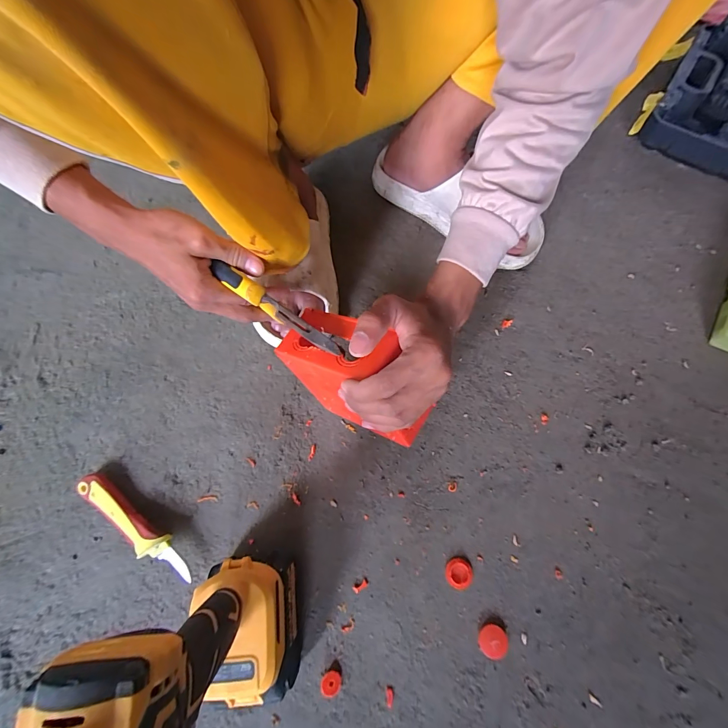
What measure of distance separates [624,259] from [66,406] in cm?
77.6

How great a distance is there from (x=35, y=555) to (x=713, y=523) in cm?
73.4

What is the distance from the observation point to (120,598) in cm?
36.1

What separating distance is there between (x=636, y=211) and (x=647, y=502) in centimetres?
41.2

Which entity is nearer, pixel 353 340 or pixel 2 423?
pixel 353 340

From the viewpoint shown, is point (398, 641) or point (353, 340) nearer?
point (353, 340)

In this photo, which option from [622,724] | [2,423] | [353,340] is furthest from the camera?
[2,423]

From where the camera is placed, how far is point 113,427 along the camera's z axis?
16.55 inches

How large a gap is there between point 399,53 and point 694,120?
54.4 cm

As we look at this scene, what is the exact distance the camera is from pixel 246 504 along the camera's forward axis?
0.390 metres

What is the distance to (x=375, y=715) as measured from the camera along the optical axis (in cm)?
32.3

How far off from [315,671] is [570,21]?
1.891 feet

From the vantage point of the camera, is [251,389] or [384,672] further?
[251,389]

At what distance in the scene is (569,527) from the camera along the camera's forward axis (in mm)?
373

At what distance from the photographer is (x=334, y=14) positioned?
29.1cm

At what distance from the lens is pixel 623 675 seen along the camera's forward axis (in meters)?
0.322

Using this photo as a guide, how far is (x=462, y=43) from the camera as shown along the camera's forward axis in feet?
1.102

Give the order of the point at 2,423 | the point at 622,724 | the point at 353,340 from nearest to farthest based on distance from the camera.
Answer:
the point at 353,340
the point at 622,724
the point at 2,423

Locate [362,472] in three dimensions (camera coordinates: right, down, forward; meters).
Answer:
(-0.002, 0.125, 0.398)

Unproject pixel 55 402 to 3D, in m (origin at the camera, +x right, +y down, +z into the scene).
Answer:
(-0.397, 0.049, 0.444)

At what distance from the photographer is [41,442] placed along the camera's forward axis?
42.5 centimetres

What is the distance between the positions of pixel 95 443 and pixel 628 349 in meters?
0.679

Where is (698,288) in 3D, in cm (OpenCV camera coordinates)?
(45.9, -10.4, 47.3)
